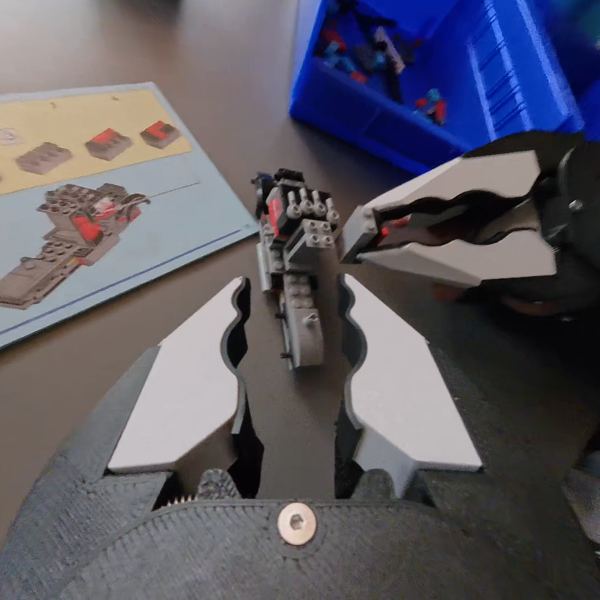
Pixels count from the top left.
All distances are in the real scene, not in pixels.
- straight-line distance pixel x=507, y=342 to pixel x=241, y=183: 0.26 metres
- which farther pixel x=234, y=90 or pixel x=108, y=521: Pixel x=234, y=90
- pixel x=72, y=387 observed depth: 0.14 metres
- lens-to-pixel x=507, y=342 distance: 0.28 metres
